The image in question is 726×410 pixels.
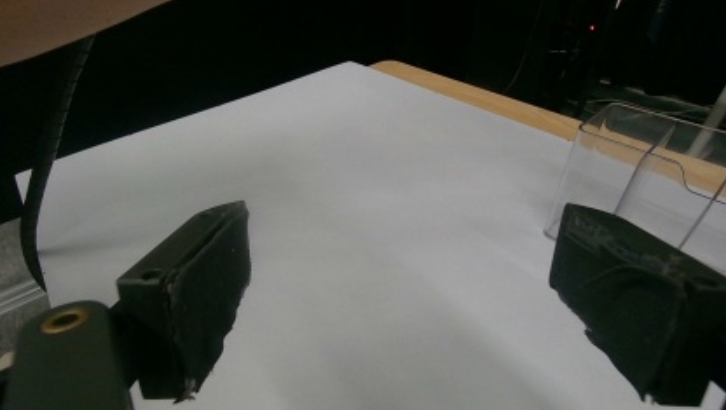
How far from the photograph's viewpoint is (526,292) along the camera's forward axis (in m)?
0.278

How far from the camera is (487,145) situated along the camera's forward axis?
434 mm

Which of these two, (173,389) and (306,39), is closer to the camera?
(173,389)

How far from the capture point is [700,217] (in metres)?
0.228

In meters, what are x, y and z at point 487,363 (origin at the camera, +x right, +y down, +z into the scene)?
(0.079, 0.100, 0.238)

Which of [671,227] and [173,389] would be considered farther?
[671,227]

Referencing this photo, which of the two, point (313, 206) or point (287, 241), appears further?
point (313, 206)

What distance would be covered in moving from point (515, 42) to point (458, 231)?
1354mm

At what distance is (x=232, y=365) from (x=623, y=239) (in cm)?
24.1

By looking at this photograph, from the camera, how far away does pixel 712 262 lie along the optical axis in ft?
0.773

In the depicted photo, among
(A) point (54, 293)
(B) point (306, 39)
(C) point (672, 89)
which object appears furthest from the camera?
(C) point (672, 89)

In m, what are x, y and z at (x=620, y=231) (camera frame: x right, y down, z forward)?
(0.051, 0.005, 0.074)

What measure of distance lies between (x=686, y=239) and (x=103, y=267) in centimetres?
43.2

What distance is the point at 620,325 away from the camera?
0.071m

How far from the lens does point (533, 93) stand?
1528 millimetres

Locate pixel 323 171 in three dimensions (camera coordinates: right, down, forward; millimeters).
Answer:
(-42, -36, 408)

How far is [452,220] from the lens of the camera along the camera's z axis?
1.115 ft

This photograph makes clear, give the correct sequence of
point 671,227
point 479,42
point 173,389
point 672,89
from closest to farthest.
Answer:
point 173,389
point 671,227
point 479,42
point 672,89

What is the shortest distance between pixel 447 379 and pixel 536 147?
295mm

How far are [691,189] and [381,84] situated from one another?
1.401 ft

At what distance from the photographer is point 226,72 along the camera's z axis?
3.430ft

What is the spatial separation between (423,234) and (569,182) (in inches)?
4.74

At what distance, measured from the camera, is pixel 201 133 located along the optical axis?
487 millimetres
